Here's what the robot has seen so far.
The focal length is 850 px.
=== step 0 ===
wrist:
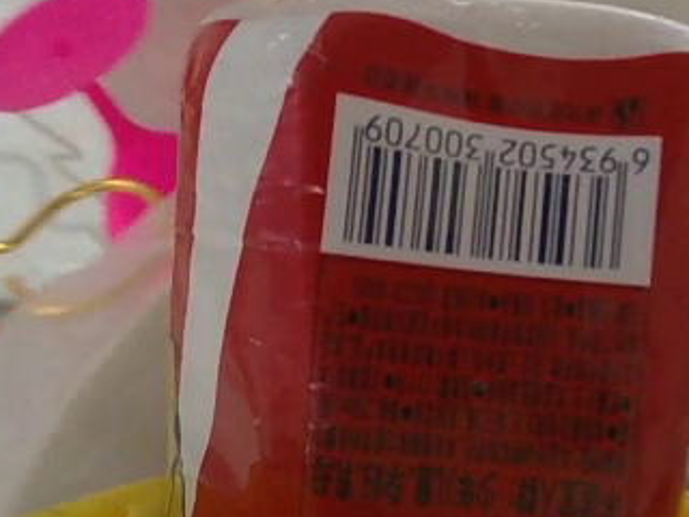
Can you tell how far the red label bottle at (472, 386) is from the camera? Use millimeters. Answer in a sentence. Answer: The red label bottle at (472, 386) has a depth from the camera of 65 mm.
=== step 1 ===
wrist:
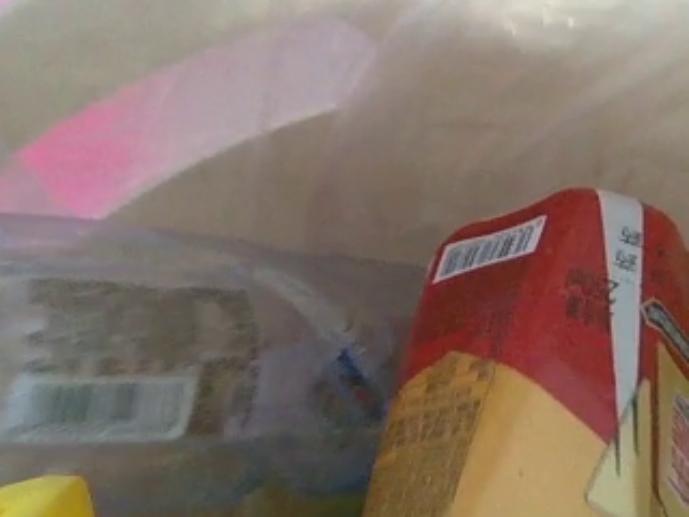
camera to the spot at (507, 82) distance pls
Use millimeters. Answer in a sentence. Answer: The spot at (507, 82) sits 167 mm from the camera.
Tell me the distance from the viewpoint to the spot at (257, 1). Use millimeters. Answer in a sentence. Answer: The depth of the spot at (257, 1) is 153 mm.
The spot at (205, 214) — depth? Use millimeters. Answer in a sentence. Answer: The spot at (205, 214) appears at a camera distance of 193 mm.
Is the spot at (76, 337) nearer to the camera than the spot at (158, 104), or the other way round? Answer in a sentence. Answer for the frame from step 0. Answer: Between the spot at (158, 104) and the spot at (76, 337), the one that comes first in depth is the spot at (76, 337).
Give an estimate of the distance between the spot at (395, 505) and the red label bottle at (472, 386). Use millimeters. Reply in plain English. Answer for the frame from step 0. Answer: Straight-line distance, the spot at (395, 505) to the red label bottle at (472, 386): 11 mm.
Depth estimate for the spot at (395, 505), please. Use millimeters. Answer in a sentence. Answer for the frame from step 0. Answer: Measured from the camera, the spot at (395, 505) is 67 mm away.
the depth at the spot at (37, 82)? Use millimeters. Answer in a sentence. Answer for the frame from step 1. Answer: The camera depth at the spot at (37, 82) is 151 mm.
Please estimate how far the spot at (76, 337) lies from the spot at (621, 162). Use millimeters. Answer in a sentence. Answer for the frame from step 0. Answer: In the real scene, the spot at (76, 337) and the spot at (621, 162) are separated by 191 mm, point to point.
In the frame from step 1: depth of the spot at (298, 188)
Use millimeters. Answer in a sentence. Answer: The camera sees the spot at (298, 188) at a depth of 196 mm.
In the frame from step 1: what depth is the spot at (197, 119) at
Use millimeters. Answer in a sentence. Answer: Seen from the camera, the spot at (197, 119) lies at a depth of 171 mm.
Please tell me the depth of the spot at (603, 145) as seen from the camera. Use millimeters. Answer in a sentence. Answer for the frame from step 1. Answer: Looking through the camera, the spot at (603, 145) is about 174 mm away.
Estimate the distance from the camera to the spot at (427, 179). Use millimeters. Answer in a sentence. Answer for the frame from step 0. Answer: The spot at (427, 179) has a depth from the camera of 64 mm.
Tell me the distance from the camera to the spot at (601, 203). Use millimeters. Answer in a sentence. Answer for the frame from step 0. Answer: The spot at (601, 203) appears at a camera distance of 63 mm.
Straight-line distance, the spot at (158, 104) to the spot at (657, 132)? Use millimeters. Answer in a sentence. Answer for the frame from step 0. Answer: A string stretched from the spot at (158, 104) to the spot at (657, 132) would measure 392 mm.
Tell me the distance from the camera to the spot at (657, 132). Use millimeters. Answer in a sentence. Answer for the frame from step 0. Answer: The image puts the spot at (657, 132) at a depth of 63 mm.
